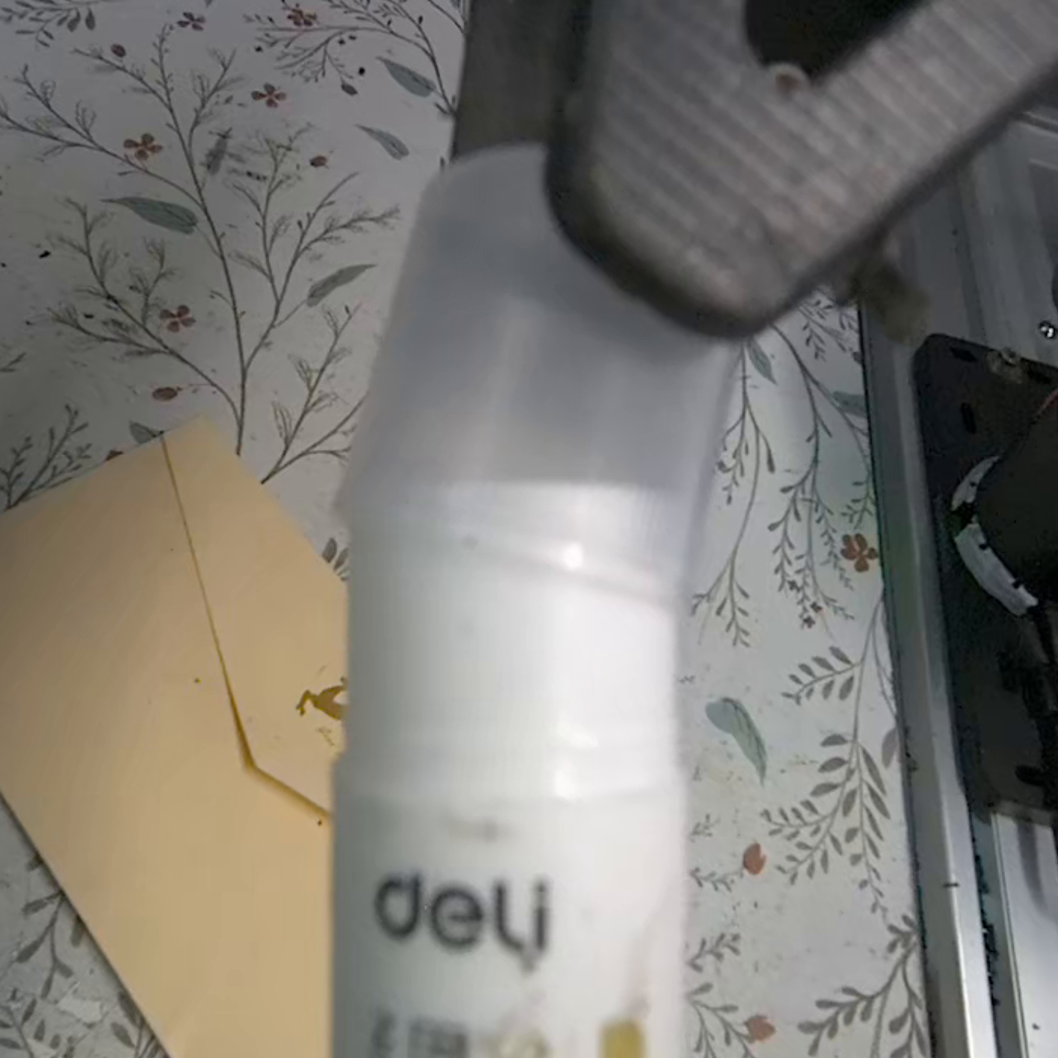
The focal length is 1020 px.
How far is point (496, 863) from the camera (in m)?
0.06
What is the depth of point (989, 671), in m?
0.35
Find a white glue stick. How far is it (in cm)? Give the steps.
Position in the image: (482, 733)
Opposite edges: (336, 789), (683, 810)
Apparent span = √((683 − 336)² + (810 − 789)²) = 348 px
Real span ≈ 2.2 cm
Depth = focal length × real span ÷ apparent span = 1020 × 2.2 ÷ 348 = 6.4 cm
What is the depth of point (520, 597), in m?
0.06
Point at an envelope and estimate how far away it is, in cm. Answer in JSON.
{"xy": [129, 626], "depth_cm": 29.6}
